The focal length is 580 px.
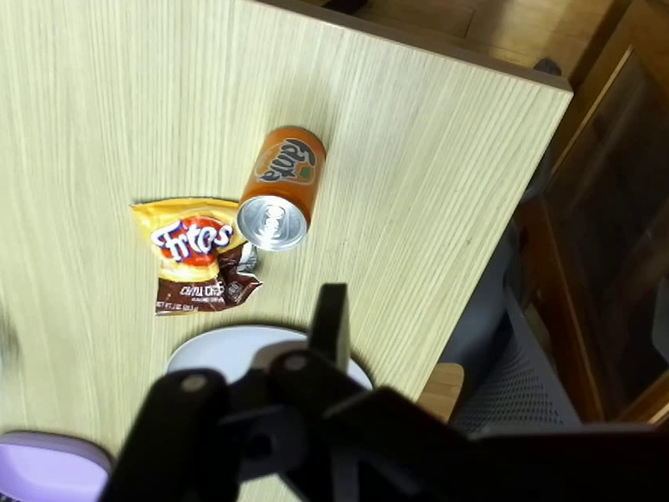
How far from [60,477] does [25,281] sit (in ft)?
1.429

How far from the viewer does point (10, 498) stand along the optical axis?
109.1cm

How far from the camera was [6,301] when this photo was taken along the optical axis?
2.328ft

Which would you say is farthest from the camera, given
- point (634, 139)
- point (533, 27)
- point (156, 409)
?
point (533, 27)

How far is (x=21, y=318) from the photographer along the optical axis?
0.726 metres

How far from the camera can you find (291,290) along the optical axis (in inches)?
25.11

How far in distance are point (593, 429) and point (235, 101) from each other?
45.2cm

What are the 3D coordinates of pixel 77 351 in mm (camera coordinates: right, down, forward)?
(-317, 125, 756)

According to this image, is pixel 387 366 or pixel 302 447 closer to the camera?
pixel 302 447

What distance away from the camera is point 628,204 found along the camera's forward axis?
2.909ft

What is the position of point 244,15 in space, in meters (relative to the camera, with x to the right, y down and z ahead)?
(-0.069, -0.182, 0.452)

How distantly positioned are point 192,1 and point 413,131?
0.658ft

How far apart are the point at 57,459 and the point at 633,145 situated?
1034 millimetres

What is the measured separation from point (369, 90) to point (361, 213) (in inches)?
5.01

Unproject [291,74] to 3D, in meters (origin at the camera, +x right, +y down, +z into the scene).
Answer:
(-0.035, -0.145, 0.477)

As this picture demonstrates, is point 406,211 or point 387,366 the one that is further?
point 387,366

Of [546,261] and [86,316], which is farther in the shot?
[546,261]

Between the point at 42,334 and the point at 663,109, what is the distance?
3.010 feet

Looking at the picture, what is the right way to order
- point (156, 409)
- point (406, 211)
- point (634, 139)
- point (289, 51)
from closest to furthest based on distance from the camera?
point (156, 409) < point (289, 51) < point (406, 211) < point (634, 139)

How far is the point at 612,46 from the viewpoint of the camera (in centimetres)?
106.8

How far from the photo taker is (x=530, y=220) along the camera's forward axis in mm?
1118

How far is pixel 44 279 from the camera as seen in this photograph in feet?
2.219

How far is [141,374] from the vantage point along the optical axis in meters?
0.768
